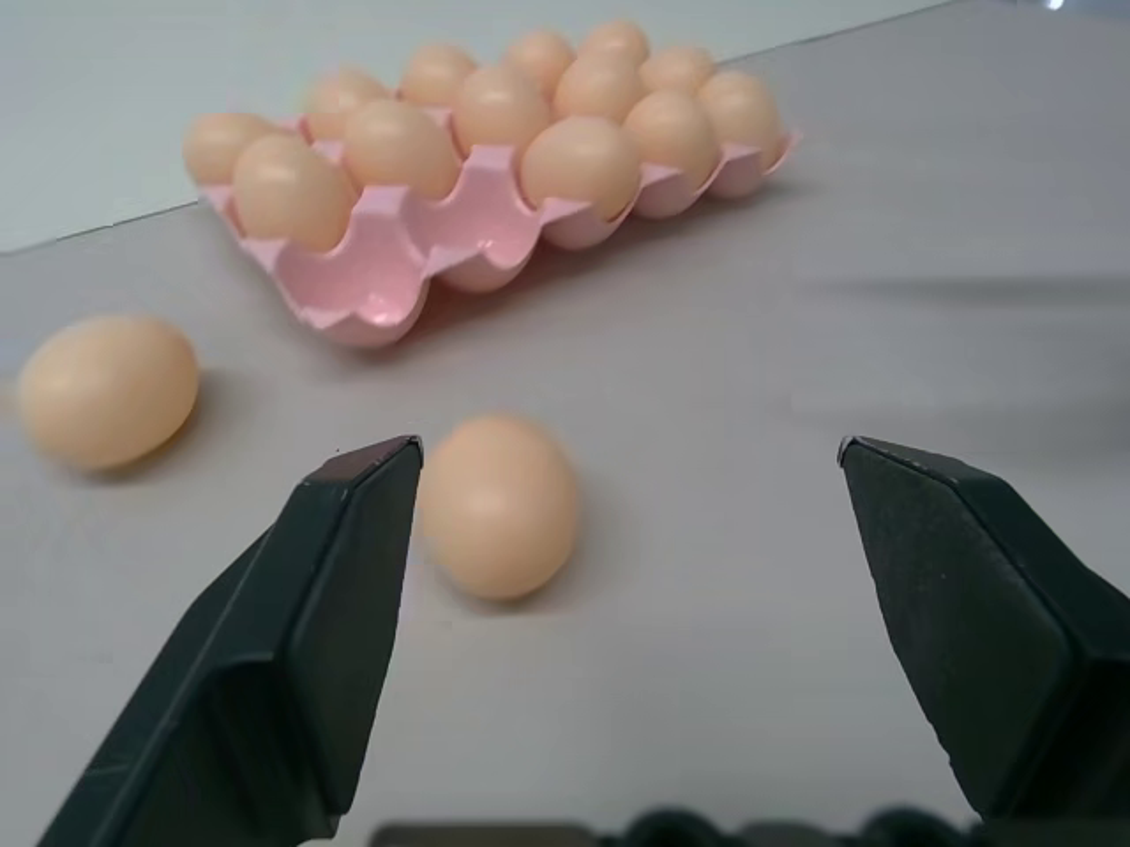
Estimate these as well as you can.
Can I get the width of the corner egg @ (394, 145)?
Approximately 4.2 centimetres
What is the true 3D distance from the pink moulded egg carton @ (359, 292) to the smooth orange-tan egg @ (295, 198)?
Approximately 3.8 centimetres
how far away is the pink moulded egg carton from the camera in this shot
Approximately 23.7 centimetres
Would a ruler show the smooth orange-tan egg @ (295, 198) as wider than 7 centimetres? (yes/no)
No
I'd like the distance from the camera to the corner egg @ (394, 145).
Approximately 24.9 centimetres
